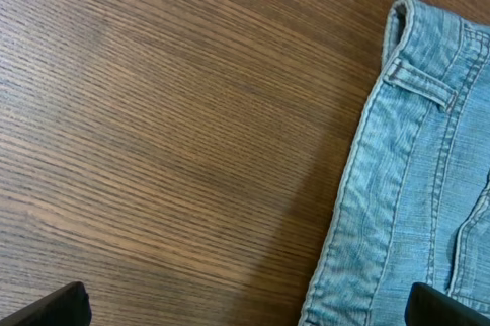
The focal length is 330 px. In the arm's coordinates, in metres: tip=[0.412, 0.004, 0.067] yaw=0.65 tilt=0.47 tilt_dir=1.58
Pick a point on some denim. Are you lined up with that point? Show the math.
Denim: pixel (454, 221)
Spot straight below the gripper: (205, 234)
Offset right in the picture ≈ 0.163 m
Offset up in the picture ≈ -0.001 m
Picture right, in the arm's axes = (cos(yaw), sin(yaw)) = (cos(0.65), sin(0.65)) = (0.796, 0.605)
Picture up, in the arm's axes = (-sin(yaw), cos(yaw)) = (-0.605, 0.796)
Move = offset right × picture right + offset up × picture up = 0.163 × (0.796, 0.605) + (-0.001) × (-0.605, 0.796) = (0.130, 0.098) m
Target = tip + move = (0.412, 0.004) + (0.130, 0.098) = (0.542, 0.102) m
Distance to move = √(0.130² + 0.098²) = 0.163 m
Lined up (within 0.02 m)? 0.163 ≥ 0.02, so no
